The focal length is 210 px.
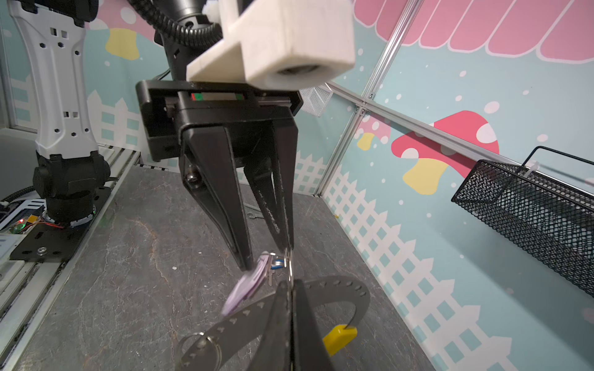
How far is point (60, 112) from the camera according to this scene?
12.30 inches

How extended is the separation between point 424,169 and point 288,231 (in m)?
0.620

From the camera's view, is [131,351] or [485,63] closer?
[131,351]

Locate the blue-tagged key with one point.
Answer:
[277,263]

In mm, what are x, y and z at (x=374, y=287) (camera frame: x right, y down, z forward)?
(241, 299, 603)

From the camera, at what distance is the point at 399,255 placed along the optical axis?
24.71 inches

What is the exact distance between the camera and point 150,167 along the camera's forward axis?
0.682 meters

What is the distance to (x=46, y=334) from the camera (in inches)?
11.00

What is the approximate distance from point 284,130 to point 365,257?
2.334 feet

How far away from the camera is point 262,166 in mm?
158

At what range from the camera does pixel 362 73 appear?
2.605ft

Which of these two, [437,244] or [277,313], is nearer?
[277,313]

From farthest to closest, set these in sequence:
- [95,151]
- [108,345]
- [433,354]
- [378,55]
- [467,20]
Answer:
[378,55] > [467,20] > [433,354] > [95,151] > [108,345]

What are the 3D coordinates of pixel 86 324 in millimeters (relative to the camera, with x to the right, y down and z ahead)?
(-299, 201, 302)

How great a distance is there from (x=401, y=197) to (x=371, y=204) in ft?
0.383

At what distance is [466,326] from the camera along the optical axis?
0.468 metres

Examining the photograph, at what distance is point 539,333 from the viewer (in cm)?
37.9

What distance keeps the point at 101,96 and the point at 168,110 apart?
69.2cm
